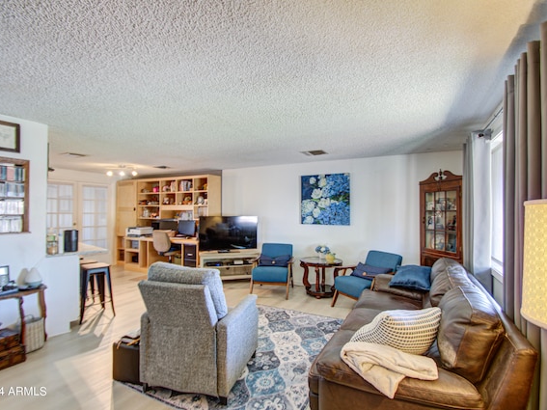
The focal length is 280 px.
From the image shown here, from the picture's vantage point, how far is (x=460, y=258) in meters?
3.41

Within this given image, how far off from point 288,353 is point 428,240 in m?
2.59

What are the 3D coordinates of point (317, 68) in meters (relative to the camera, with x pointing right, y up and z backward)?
(0.29, 0.87, -1.79)

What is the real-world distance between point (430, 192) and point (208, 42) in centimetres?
367

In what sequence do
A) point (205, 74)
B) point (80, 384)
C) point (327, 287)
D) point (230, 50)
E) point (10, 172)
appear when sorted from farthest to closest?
point (327, 287)
point (10, 172)
point (80, 384)
point (205, 74)
point (230, 50)

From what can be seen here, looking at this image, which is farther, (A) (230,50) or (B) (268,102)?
(B) (268,102)

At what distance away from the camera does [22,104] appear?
2.54m

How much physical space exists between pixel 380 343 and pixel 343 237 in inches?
137

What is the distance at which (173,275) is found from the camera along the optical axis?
2.04 meters

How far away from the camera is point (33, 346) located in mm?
2859

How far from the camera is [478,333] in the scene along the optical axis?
132 centimetres

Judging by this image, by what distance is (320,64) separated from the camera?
1727mm

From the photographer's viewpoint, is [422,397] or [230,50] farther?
[230,50]

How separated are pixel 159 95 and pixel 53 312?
8.94 ft

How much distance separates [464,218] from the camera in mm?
3203

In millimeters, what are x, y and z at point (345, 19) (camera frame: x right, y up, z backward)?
(342, 870, -1312)

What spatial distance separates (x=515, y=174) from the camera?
1.55 metres

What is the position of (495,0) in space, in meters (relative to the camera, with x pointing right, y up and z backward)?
(0.93, 0.86, -1.14)

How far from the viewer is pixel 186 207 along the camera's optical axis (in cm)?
653

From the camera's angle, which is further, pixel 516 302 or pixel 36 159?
pixel 36 159

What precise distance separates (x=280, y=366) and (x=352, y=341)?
117 centimetres

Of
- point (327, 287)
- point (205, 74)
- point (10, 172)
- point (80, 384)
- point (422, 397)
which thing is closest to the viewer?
point (422, 397)

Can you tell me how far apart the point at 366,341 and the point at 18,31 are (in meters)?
2.42
